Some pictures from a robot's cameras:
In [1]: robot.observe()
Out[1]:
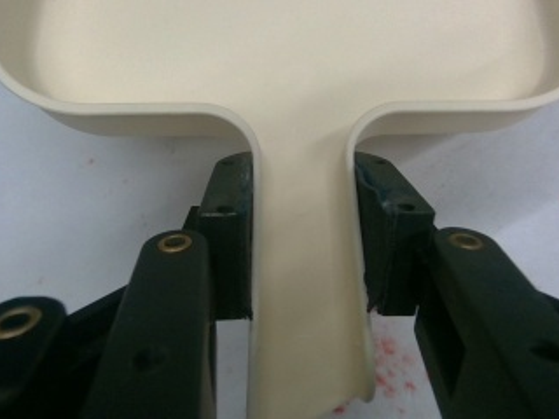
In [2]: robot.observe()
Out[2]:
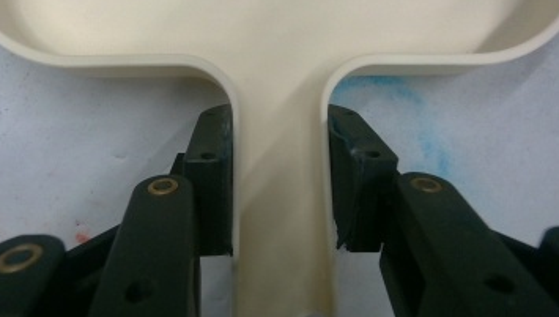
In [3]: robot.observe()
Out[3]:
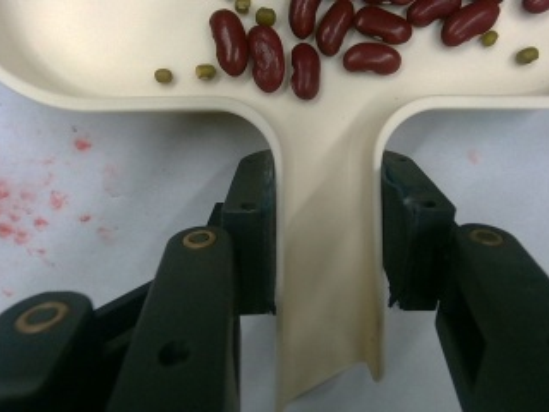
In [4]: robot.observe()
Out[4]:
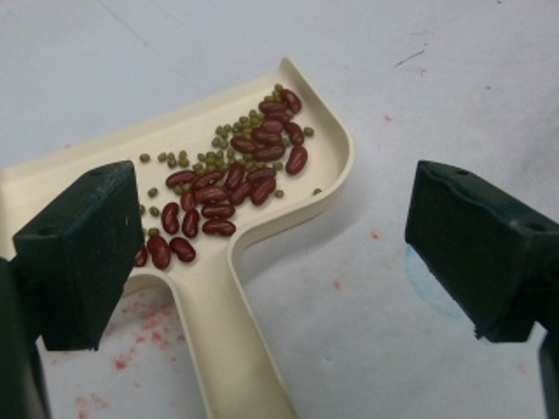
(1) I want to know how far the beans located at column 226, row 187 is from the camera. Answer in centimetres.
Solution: Maybe 18.6 centimetres.
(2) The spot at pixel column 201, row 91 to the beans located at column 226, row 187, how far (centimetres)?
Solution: Roughly 7.9 centimetres in a straight line.
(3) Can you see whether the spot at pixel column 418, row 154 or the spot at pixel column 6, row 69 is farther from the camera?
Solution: The spot at pixel column 6, row 69 lies farther out.
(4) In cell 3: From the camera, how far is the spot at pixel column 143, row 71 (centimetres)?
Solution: Approximately 10.1 centimetres.
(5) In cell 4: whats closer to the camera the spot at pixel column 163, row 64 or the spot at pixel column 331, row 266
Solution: The spot at pixel column 331, row 266.
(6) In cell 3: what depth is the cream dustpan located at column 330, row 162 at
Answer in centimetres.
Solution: About 9.9 centimetres from the camera.
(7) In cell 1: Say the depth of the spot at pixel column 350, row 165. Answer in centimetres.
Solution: Depth: 9.2 centimetres.
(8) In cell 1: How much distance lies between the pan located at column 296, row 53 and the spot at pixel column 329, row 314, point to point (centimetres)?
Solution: About 7.8 centimetres apart.
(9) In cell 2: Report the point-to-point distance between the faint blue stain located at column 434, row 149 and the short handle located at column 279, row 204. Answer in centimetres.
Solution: They're about 5.6 centimetres apart.
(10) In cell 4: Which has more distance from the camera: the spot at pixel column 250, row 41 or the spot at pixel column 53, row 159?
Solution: The farther one is the spot at pixel column 250, row 41.
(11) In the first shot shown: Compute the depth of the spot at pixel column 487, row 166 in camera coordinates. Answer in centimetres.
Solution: The spot at pixel column 487, row 166 sits about 14.9 centimetres away.
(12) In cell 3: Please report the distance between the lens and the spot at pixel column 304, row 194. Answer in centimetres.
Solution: It's roughly 9.9 centimetres from the lens.
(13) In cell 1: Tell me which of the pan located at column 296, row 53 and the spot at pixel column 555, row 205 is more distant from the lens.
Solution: The spot at pixel column 555, row 205.
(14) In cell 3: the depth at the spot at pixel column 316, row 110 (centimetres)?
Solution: About 9.9 centimetres from the camera.
